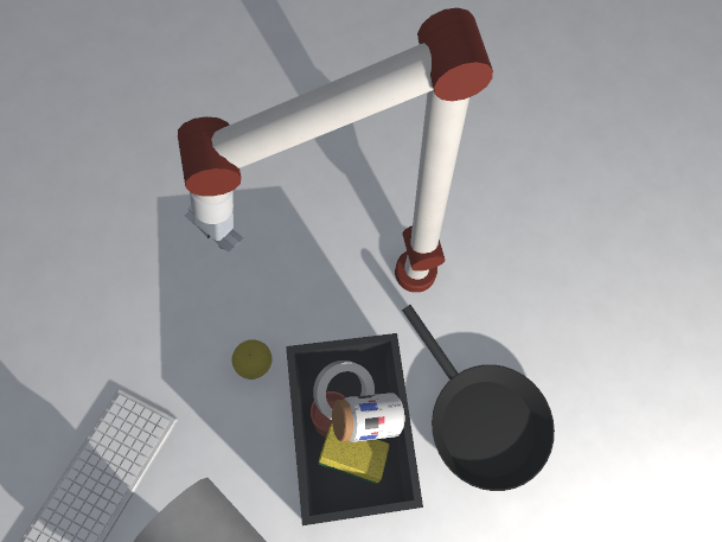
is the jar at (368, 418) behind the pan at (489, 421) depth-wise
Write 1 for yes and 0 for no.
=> 0
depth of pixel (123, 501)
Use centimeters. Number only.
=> 123
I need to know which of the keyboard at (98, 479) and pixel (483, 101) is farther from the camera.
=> pixel (483, 101)
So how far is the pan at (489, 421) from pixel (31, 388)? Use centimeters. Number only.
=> 89
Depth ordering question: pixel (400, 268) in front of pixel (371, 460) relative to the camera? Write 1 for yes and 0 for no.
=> 0
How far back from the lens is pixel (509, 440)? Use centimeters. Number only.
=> 130
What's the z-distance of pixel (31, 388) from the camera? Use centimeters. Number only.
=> 131
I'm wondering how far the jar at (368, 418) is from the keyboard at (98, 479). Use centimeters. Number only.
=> 53
